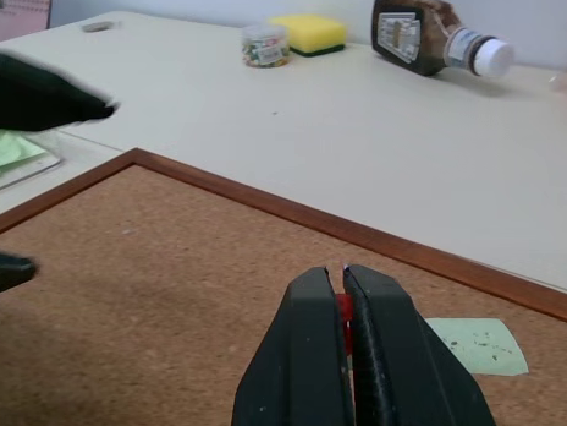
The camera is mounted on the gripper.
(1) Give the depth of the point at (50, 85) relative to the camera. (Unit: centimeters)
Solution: 16.5 cm.
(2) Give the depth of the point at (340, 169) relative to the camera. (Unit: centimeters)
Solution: 36.9 cm.
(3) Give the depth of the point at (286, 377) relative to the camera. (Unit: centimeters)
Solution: 6.5 cm.
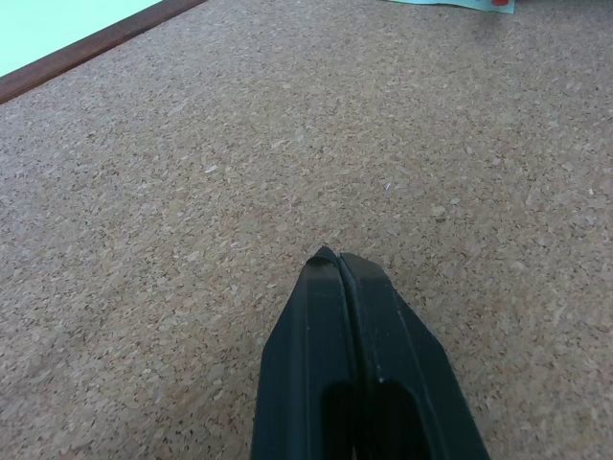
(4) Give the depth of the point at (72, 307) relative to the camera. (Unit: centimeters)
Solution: 10.5 cm.
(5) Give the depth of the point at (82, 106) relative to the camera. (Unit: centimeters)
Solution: 16.1 cm.
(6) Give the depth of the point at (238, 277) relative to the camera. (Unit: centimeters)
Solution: 10.7 cm.
